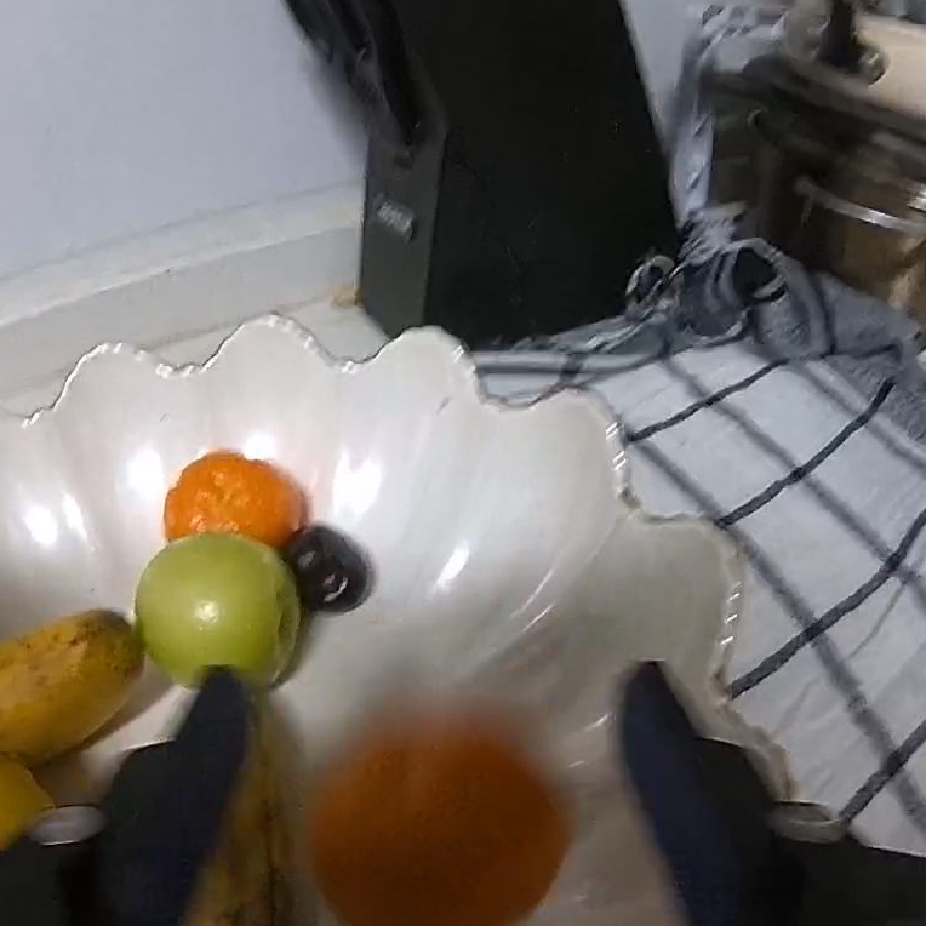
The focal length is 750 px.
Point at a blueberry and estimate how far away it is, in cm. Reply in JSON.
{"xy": [331, 573], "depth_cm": 23.2}
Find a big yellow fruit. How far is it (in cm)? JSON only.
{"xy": [28, 698], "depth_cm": 16.7}
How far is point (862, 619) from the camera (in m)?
0.23
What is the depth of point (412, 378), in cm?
24.8
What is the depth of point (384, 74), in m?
0.28
